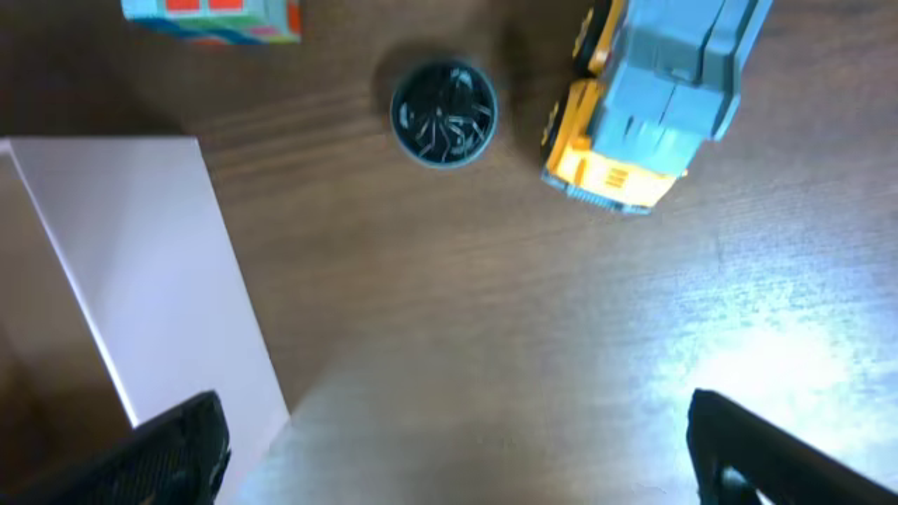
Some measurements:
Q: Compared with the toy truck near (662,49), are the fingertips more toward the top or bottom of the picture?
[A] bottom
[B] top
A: [A]
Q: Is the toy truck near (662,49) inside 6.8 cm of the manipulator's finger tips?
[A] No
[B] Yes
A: [A]
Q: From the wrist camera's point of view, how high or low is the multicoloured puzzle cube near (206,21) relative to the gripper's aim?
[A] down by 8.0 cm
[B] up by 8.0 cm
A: [B]
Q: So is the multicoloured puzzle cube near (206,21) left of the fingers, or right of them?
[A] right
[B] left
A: [B]
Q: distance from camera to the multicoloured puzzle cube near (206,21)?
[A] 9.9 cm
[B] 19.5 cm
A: [B]
